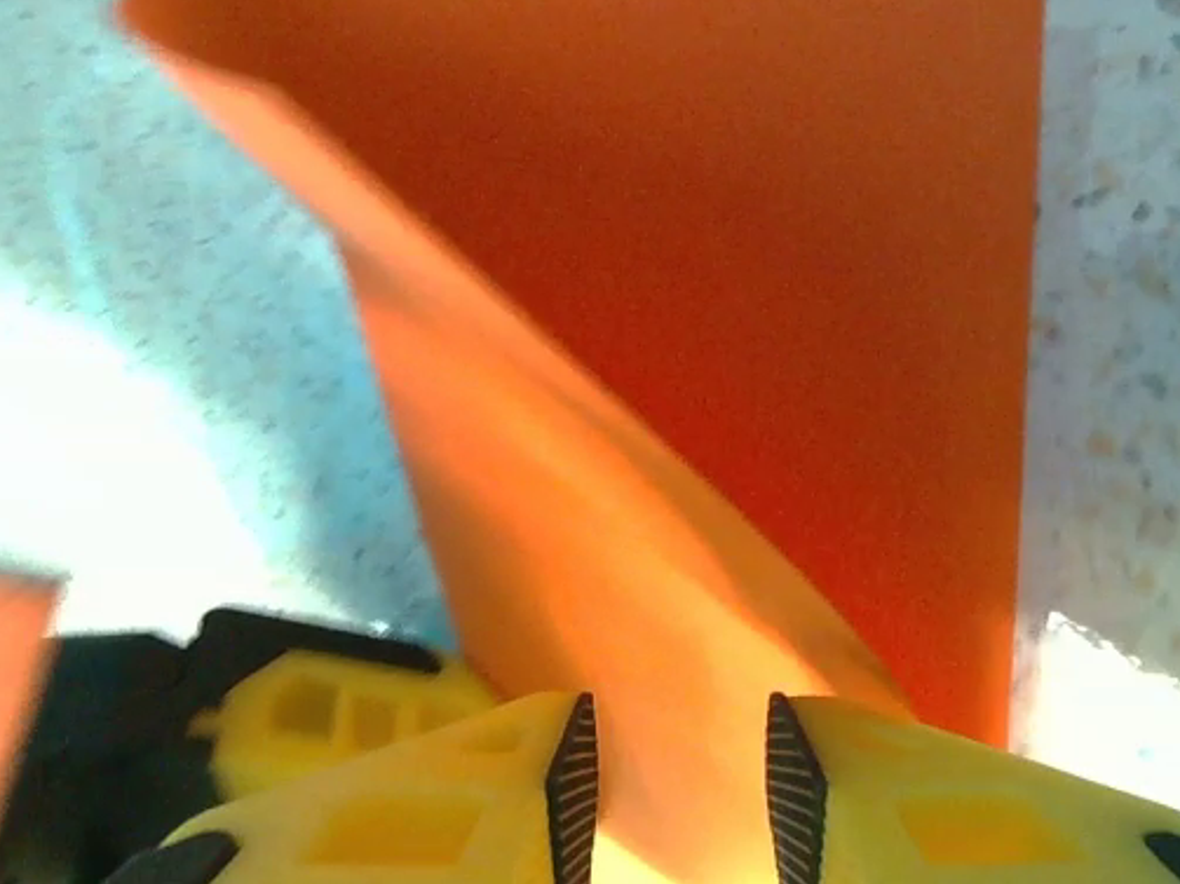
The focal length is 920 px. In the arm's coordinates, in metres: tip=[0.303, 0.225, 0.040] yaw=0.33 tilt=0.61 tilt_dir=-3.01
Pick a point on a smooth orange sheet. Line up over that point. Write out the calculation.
Smooth orange sheet: pixel (653, 127)
Going straight down, the gripper lands at: (802, 616)
Gap right in the picture ≈ -0.020 m
Gap up in the picture ≈ 0.058 m
Picture right, in the arm's axes = (cos(yaw), sin(yaw)) = (cos(0.33), sin(0.33)) = (0.946, 0.324)
Picture up, in the arm's axes = (-sin(yaw), cos(yaw)) = (-0.324, 0.946)
Move = gap right * picture right + gap up * picture up = -0.020 * (0.946, 0.324) + 0.058 * (-0.324, 0.946) = (-0.038, 0.048) m
Goal = tip + move = (0.303, 0.225) + (-0.038, 0.048) = (0.265, 0.273) m
Length of the move = sqrt((-0.038)^2 + 0.048^2) = 0.061 m
Lined up already (within 0.02 m)? 0.061 >= 0.02, so no
